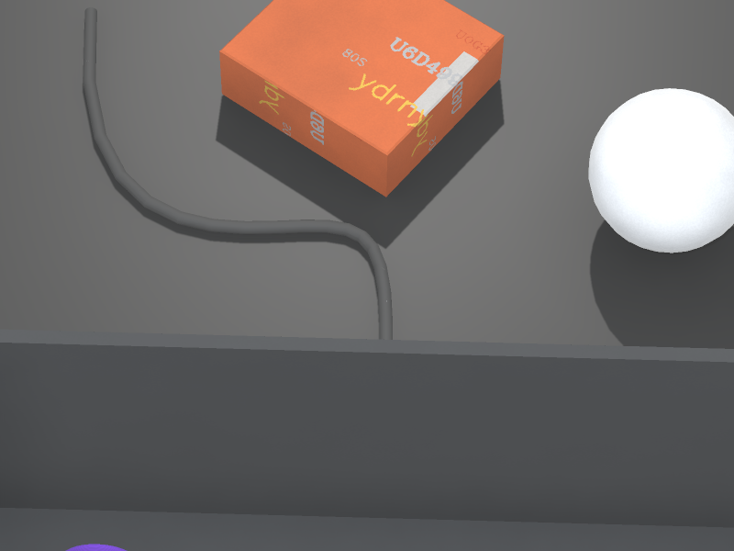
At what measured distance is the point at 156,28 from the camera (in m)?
1.100

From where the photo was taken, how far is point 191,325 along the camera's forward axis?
1.011 m

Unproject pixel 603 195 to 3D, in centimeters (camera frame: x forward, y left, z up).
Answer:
(100.3, -9.5, 3.2)

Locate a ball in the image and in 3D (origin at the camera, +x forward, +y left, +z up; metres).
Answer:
(665, 170), at (0.984, -0.118, 0.041)

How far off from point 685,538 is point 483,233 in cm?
16.2

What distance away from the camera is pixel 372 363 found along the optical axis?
0.868m

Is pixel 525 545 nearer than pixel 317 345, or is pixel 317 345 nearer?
pixel 317 345

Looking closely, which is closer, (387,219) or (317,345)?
(317,345)

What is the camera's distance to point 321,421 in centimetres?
90.1

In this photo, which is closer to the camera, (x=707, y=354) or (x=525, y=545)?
(x=707, y=354)

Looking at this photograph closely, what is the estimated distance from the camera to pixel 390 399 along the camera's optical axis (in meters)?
0.887

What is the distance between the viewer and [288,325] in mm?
1012

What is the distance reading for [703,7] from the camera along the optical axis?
1.110 metres

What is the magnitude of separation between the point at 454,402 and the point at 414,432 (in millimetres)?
25

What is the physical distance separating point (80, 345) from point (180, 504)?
11.4 cm

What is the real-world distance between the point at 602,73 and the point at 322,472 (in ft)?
0.836

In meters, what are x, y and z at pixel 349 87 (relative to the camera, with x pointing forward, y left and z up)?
(1.043, 0.007, 0.078)

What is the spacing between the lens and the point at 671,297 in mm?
1022
